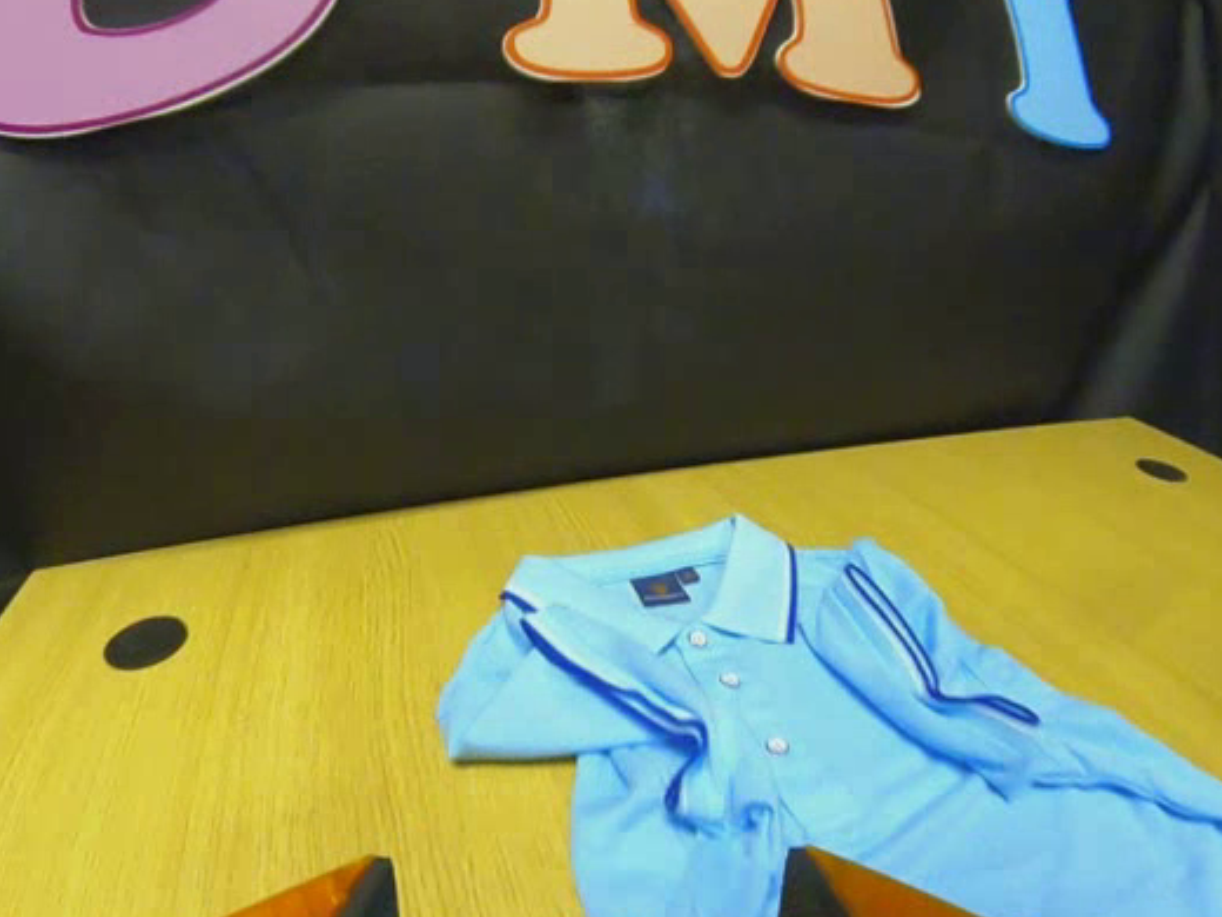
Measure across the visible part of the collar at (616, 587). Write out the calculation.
Real size ≈ 16.1 cm
Endpoints: (503, 594), (794, 577)
Apparent size = √((794 - 503)² + (594 - 577)²) = 291 px
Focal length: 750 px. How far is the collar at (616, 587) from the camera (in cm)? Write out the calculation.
Distance from the camera = focal length · real size / apparent size = 750 · 16.1 / 291 = 41.5 cm
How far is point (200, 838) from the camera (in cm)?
25.2
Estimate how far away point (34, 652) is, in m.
0.361
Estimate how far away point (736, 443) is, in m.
0.567
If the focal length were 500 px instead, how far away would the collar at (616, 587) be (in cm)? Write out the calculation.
Distance from the camera = focal length · real size / apparent size = 500 · 16.1 / 291 = 27.7 cm
